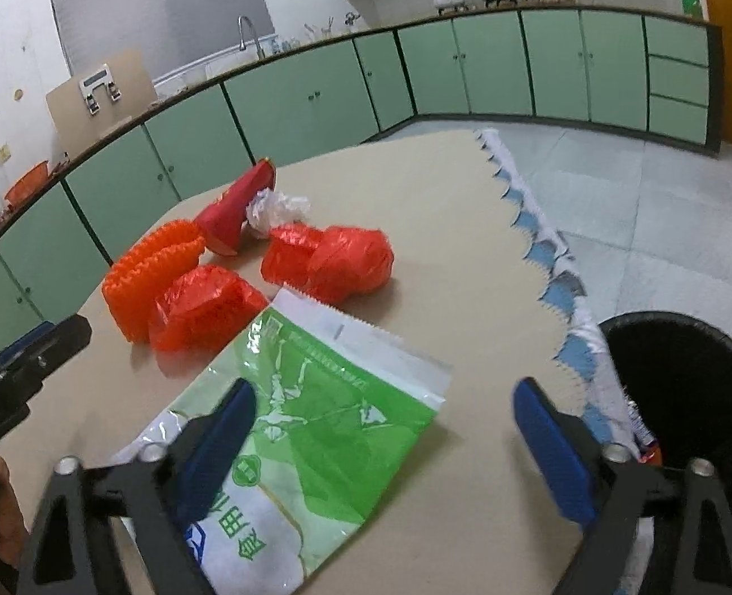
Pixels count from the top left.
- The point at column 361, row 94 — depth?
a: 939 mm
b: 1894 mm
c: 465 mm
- b: 1894 mm
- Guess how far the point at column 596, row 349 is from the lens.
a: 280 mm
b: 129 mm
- b: 129 mm
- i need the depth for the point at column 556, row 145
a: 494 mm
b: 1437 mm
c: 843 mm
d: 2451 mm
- b: 1437 mm
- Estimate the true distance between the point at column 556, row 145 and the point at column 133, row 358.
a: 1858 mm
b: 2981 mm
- a: 1858 mm
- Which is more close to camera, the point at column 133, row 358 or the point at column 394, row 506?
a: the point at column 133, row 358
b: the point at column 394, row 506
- b: the point at column 394, row 506
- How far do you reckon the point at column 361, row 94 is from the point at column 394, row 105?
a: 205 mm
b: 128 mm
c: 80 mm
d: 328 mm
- d: 328 mm
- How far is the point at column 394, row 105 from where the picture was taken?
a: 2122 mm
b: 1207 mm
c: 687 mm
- a: 2122 mm
